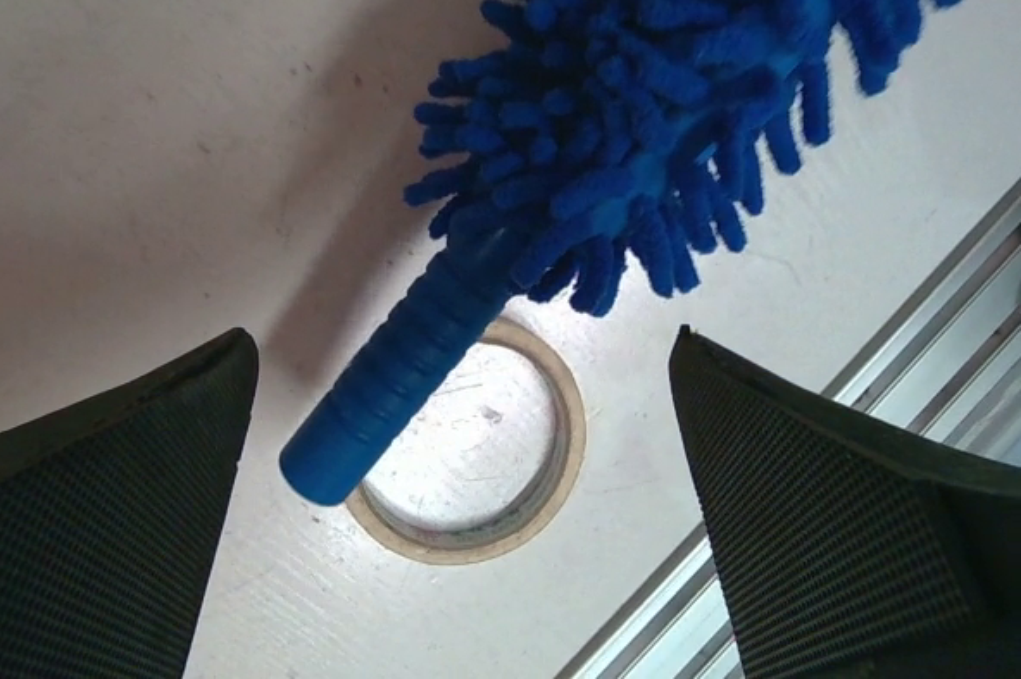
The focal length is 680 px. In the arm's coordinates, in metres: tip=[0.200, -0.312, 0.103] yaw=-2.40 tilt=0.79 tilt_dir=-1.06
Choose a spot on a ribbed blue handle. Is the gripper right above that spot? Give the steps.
Ribbed blue handle: at (400, 386)
Spot straight below the gripper: (434, 317)
Offset right in the picture ≈ -0.009 m
Offset up in the picture ≈ -0.019 m
Picture right, in the arm's axes = (cos(yaw), sin(yaw)) = (cos(-2.40), sin(-2.40)) = (-0.737, -0.675)
Picture up, in the arm's axes = (-sin(yaw), cos(yaw)) = (0.675, -0.737)
Move = offset right × picture right + offset up × picture up = -0.009 × (-0.737, -0.675) + (-0.019) × (0.675, -0.737) = (-0.006, 0.020) m
New position = tip + move = (0.200, -0.312) + (-0.006, 0.020) = (0.194, -0.292) m
Length of the move = √((-0.006)² + 0.020²) = 0.021 m
Lined up (within 0.02 m)? 0.021 ≥ 0.02, so no
